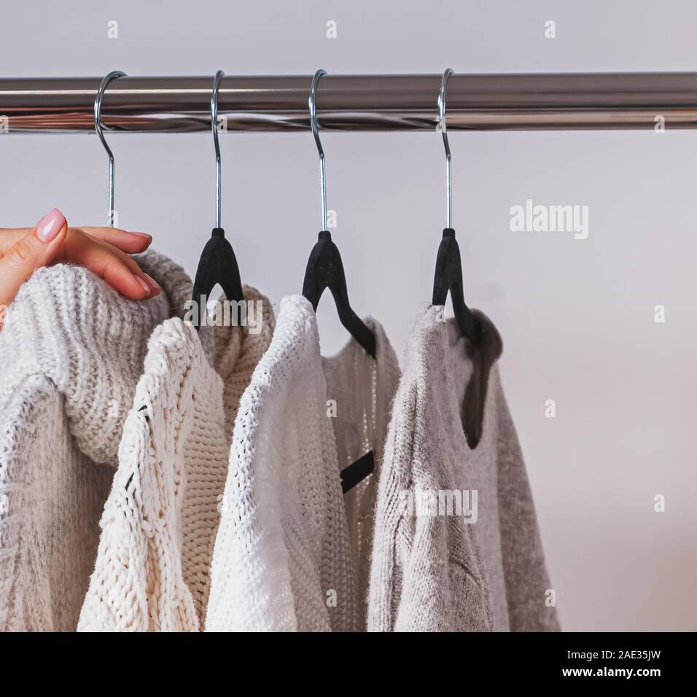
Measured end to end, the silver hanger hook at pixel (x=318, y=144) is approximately 8.9 cm.
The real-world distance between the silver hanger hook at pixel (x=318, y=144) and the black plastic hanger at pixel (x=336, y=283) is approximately 8.0 cm.
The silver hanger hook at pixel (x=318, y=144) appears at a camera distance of 76.4 cm.
